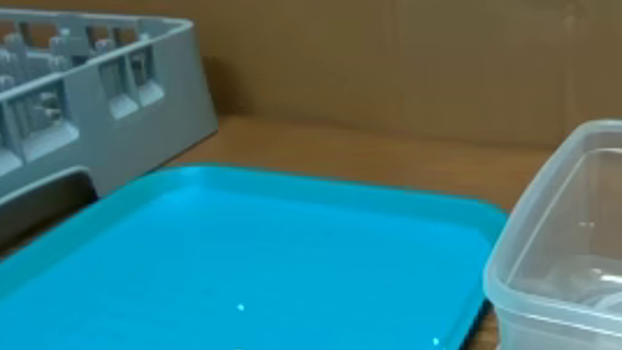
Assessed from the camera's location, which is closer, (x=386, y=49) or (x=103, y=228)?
(x=103, y=228)

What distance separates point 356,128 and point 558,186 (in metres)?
0.376

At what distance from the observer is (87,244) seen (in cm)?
56.2

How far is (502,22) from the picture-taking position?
0.598m

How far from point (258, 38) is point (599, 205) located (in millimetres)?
410

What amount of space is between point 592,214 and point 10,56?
591 mm

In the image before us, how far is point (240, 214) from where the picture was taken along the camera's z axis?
1.883ft

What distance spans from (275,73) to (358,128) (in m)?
0.096

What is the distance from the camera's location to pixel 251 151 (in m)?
0.692

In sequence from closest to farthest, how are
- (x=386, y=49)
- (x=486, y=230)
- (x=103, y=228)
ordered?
(x=486, y=230) → (x=103, y=228) → (x=386, y=49)

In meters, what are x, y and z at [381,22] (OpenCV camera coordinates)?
(0.063, -0.133, 0.655)

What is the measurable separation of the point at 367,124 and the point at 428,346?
0.336 metres

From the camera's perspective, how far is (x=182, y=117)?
0.707 m

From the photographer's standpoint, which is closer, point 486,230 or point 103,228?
point 486,230

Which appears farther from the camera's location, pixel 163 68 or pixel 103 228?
pixel 163 68

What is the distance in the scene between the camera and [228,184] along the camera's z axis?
611mm

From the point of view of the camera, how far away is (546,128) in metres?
0.618

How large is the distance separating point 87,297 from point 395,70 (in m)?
0.319

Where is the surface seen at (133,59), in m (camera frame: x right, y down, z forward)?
(-0.139, -0.095, 0.657)

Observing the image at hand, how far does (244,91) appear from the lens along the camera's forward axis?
767mm

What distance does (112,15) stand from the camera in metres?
0.760

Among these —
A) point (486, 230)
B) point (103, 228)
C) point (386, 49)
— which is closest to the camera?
point (486, 230)

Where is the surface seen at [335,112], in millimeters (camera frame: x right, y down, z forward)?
(26, -59, 722)
